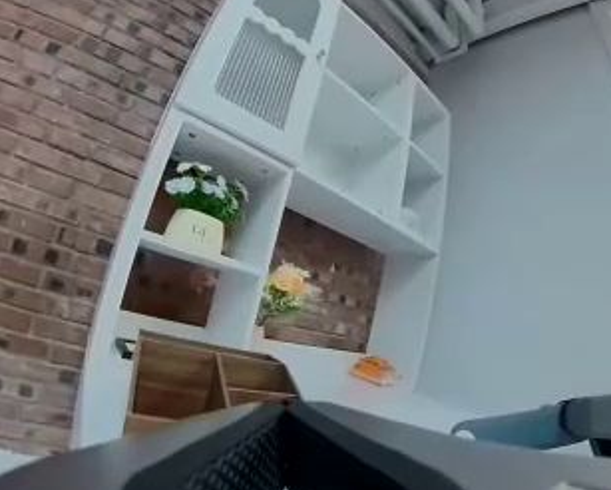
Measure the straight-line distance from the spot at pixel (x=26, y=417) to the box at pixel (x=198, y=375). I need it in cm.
68.0 cm
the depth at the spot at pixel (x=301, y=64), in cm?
70.4 cm
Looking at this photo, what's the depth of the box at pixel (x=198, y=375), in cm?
32.7 cm
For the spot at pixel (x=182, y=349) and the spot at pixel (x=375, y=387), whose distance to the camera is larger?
The spot at pixel (x=375, y=387)
